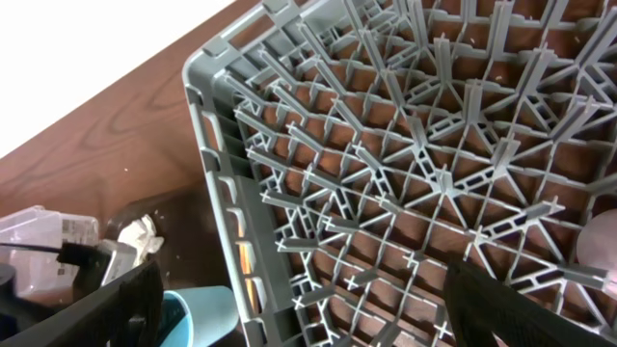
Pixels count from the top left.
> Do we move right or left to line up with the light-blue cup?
left
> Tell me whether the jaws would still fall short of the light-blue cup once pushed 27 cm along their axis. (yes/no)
no
